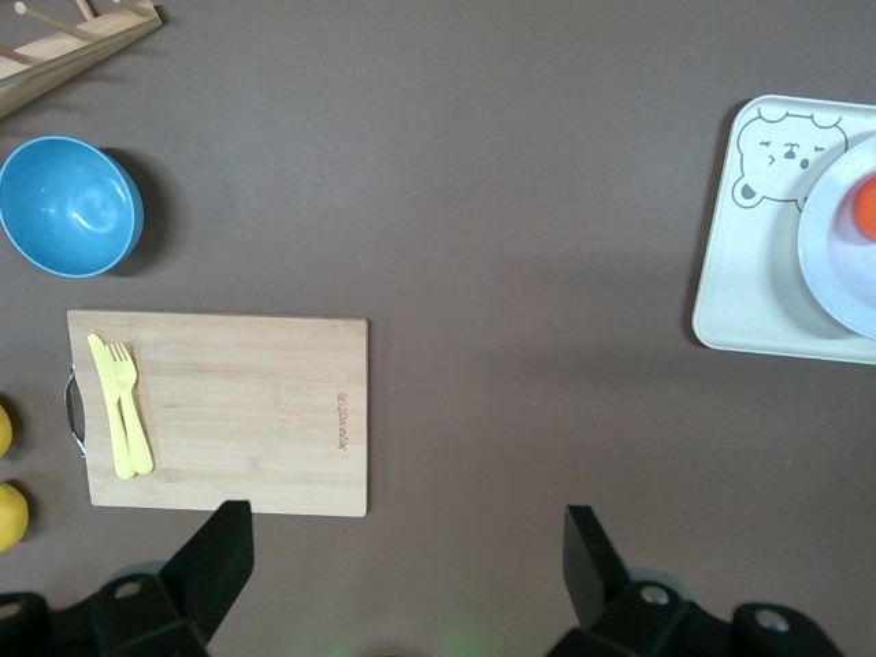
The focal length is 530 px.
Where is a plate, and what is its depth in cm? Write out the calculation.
Location: (838, 259)
Opposite edges: (836, 159), (836, 319)
Size in pixels = 319 − 159 = 160 px
Physical size ≈ 17.1 cm
Depth = focal length × physical size ÷ size in pixels = 530 × 17.1 ÷ 160 = 56.6 cm
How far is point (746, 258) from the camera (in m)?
0.573
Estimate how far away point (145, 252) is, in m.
0.576
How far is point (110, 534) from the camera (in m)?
0.649
